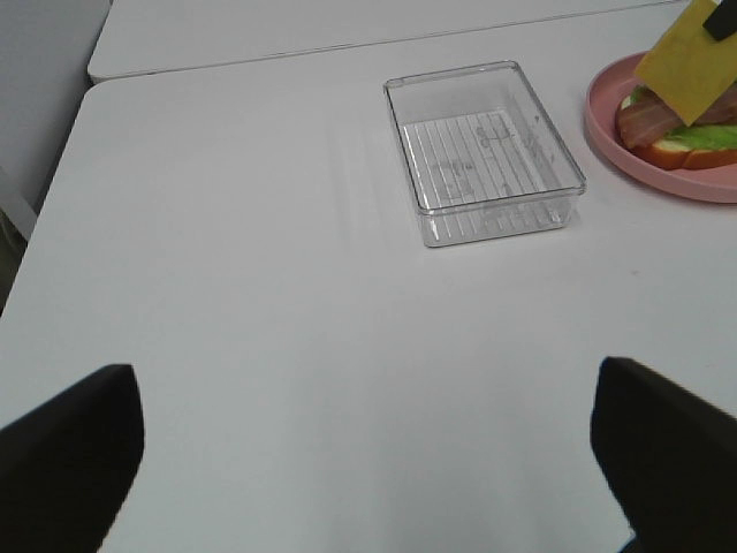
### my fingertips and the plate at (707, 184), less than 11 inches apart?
Nope

